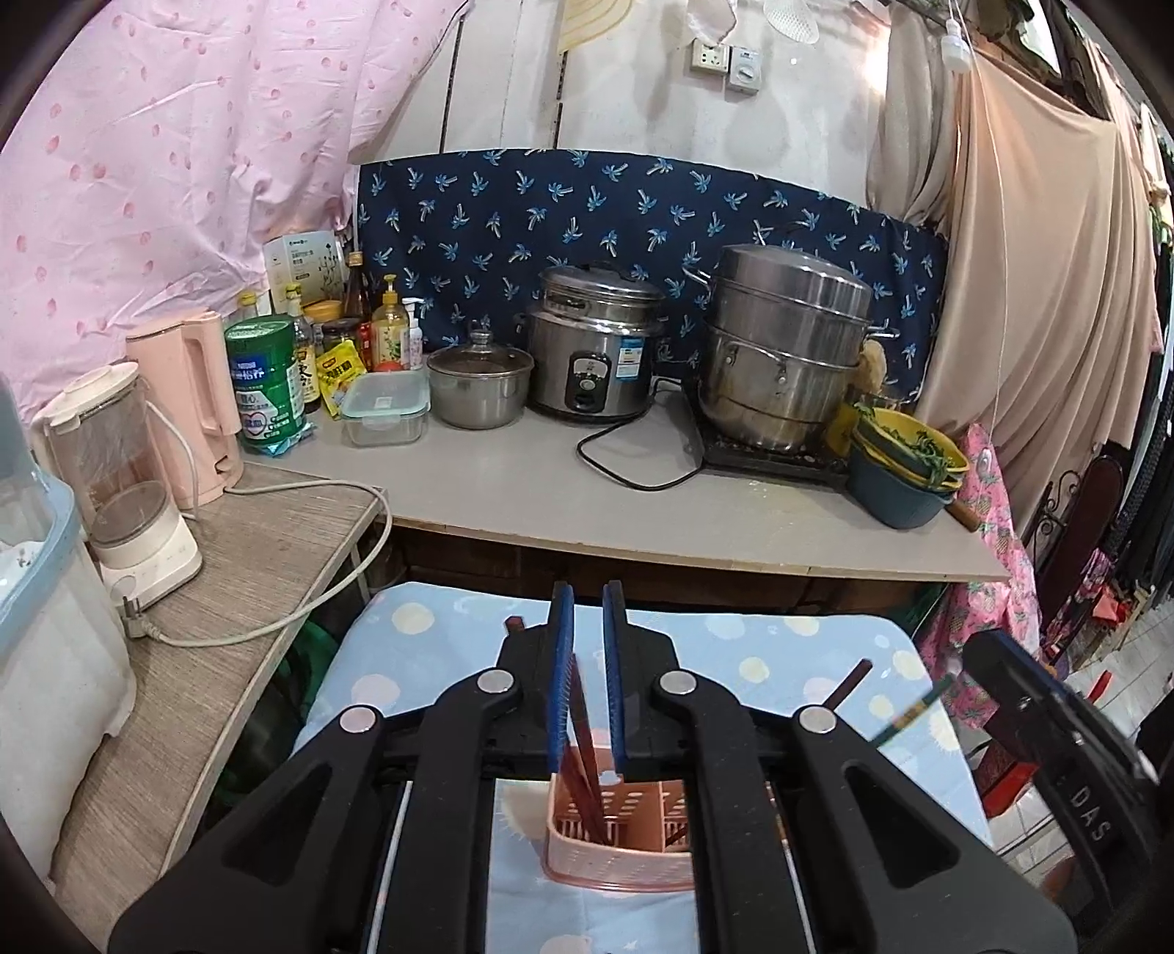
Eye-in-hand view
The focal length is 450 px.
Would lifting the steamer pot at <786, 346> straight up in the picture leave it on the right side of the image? Yes
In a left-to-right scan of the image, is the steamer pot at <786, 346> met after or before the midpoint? After
